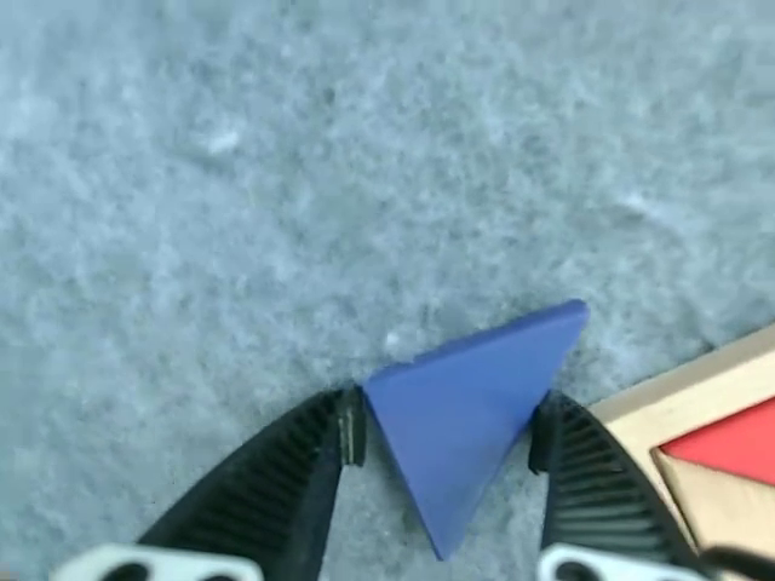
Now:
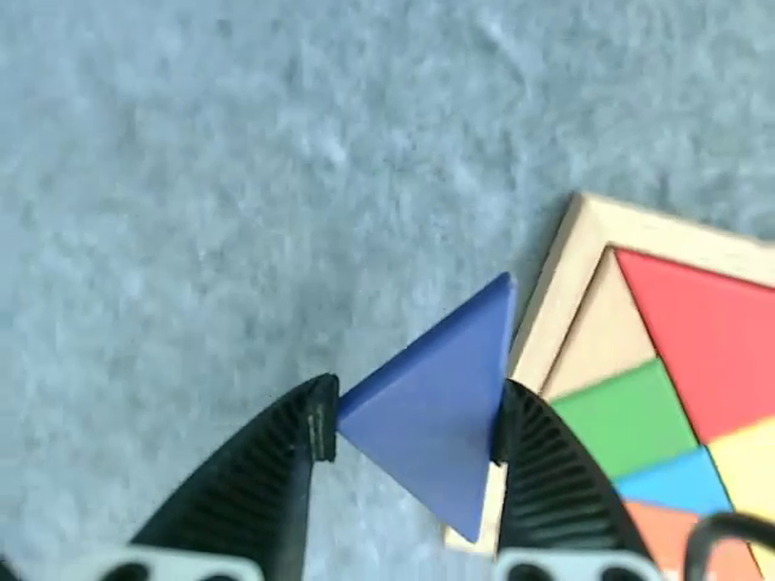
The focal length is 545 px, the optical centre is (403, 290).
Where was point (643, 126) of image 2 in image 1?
out of view
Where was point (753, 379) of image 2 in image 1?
out of view
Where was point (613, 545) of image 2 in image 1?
on the gripper
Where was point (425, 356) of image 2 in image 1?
moved
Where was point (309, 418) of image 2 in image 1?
on the gripper
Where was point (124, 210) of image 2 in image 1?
hidden
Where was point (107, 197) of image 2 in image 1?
hidden
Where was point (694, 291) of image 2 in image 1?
out of view
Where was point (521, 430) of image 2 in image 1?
on the gripper
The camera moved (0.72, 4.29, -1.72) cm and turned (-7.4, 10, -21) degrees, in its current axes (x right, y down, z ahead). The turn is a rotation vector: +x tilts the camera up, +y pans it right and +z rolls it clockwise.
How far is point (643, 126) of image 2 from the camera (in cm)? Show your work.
Same point in image 1: out of view, so can't triangulate
Depth by eye: about 13.4 cm
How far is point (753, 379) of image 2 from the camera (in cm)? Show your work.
Same point in image 1: out of view, so can't triangulate
Depth by eye: about 15.4 cm
